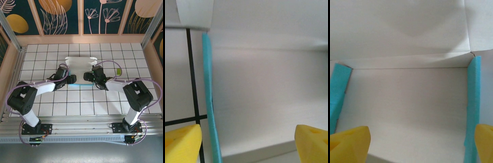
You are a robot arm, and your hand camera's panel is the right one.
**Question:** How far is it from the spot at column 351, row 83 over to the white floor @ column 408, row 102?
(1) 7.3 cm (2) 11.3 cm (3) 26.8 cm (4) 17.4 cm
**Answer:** (2) 11.3 cm

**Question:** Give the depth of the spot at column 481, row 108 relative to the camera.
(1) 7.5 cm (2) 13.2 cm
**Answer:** (2) 13.2 cm

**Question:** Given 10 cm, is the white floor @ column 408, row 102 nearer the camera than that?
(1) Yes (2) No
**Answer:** (2) No

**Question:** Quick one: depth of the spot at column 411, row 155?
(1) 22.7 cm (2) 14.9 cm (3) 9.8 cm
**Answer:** (2) 14.9 cm

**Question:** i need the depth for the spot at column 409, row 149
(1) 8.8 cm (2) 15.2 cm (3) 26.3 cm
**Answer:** (2) 15.2 cm

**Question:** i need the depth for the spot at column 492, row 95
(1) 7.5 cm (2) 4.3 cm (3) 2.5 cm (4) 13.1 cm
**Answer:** (4) 13.1 cm

